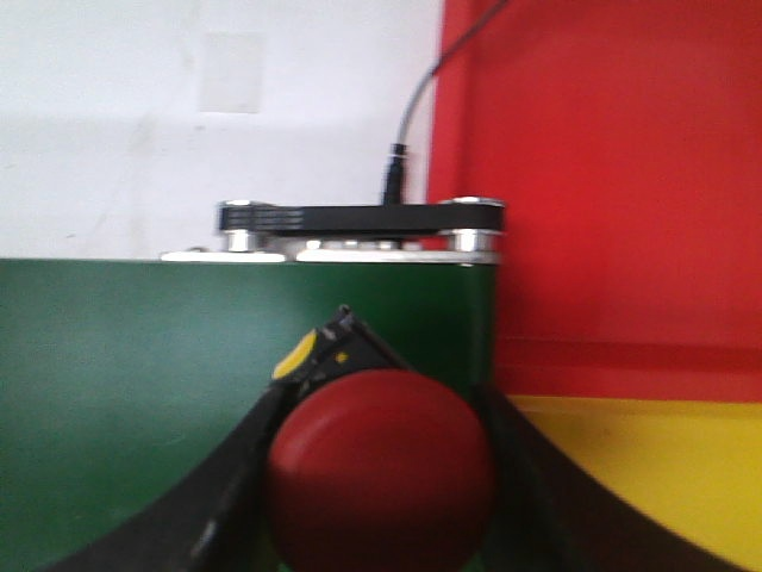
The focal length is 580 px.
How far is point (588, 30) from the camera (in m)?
0.305
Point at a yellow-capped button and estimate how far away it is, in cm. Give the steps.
Pixel: (303, 350)
Opposite edges: (274, 379), (316, 335)
Apparent size = √((316 - 274)² + (379 - 335)²) = 61 px
True size ≈ 1.2 cm
Distance = focal length × true size / apparent size = 580 × 1.2 / 61 = 11.4 cm
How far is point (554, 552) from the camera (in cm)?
6.5
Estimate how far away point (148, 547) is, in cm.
6.5
